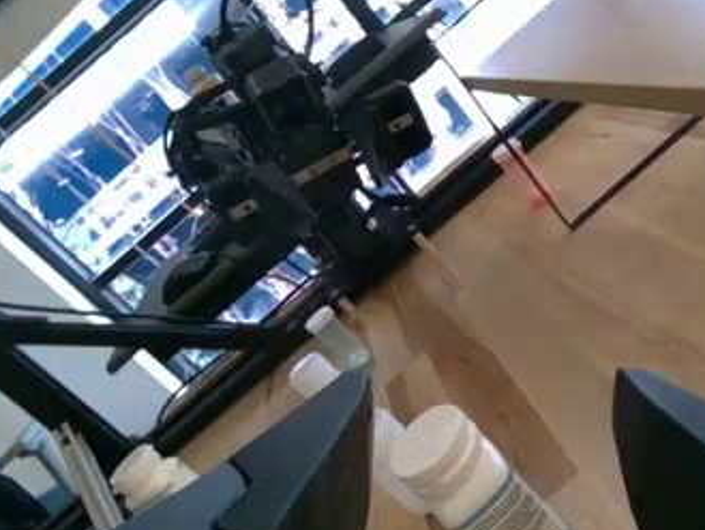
Depth check: which is nearer the camera, the point at <136, 413> or the point at <121, 149>? Format: JSON

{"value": "point at <136, 413>"}

camera to the point at <91, 112> distance pls
Measure in metres. Format: JSON

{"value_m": 2.95}

Which is closer: the point at <247, 69>, the point at <5, 258>? Format: JSON

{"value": "point at <247, 69>"}

